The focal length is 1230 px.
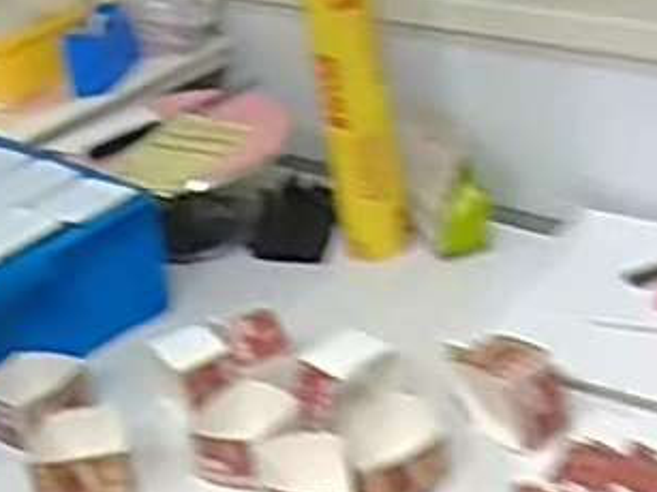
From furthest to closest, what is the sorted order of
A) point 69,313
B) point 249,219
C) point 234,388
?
1. point 249,219
2. point 69,313
3. point 234,388

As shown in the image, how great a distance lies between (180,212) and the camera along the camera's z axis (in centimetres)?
166.4

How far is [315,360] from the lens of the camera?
121.0cm

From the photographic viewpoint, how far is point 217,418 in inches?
47.18

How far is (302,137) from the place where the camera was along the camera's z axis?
6.095ft

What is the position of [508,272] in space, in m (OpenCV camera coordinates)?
(0.211, 0.031, 1.445)

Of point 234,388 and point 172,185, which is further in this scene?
point 172,185

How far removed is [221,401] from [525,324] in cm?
35.3

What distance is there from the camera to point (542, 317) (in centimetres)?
134.6

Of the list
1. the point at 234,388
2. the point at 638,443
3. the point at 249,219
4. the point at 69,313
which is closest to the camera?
the point at 638,443

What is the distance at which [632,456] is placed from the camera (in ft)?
3.572

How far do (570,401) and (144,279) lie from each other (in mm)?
557

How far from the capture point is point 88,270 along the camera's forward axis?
142.4cm

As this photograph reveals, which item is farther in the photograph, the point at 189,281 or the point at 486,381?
the point at 189,281

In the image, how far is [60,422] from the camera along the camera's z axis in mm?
1210

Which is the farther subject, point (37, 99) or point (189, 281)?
point (37, 99)

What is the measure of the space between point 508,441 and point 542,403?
6.4cm

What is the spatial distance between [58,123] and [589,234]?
29.12 inches

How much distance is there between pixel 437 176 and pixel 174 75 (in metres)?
0.563

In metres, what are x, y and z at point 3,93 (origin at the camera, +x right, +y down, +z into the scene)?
(-0.450, -0.210, 1.768)

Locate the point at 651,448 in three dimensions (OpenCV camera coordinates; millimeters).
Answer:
(294, 183, 1098)

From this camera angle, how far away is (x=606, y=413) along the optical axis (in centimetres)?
114.9

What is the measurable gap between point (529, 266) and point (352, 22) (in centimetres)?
34.5
